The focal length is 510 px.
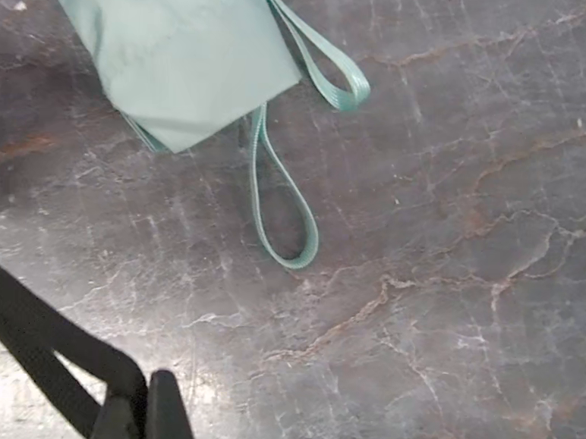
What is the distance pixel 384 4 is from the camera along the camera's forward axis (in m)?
0.241

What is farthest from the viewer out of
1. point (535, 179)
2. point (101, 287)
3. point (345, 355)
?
point (535, 179)

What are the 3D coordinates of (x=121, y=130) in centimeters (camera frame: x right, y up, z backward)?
(-7.3, 3.5, -20.8)

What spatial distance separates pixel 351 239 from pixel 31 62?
6.20 inches

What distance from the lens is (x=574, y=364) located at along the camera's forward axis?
276 mm

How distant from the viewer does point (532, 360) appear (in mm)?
270

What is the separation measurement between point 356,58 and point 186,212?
99 mm

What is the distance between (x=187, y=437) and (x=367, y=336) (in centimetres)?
16.7

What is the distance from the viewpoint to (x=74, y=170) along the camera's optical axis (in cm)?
20.3

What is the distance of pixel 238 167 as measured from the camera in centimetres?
22.5

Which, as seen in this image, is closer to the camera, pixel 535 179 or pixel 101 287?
pixel 101 287

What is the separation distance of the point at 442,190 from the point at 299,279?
73 mm

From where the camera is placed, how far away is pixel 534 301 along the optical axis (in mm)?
269

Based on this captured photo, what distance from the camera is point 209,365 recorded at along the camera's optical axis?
0.227 metres

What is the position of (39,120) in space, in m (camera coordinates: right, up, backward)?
(-0.107, 0.038, -0.197)

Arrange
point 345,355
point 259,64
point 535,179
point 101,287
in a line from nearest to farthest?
1. point 259,64
2. point 101,287
3. point 345,355
4. point 535,179

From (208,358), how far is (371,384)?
0.231ft

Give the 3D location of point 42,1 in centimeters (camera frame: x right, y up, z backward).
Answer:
(-10.7, 8.8, -19.3)

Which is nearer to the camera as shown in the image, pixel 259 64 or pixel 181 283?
pixel 259 64

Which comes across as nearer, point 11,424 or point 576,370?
point 11,424

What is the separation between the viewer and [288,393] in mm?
238

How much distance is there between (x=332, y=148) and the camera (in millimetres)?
238

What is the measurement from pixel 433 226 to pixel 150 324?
0.425ft
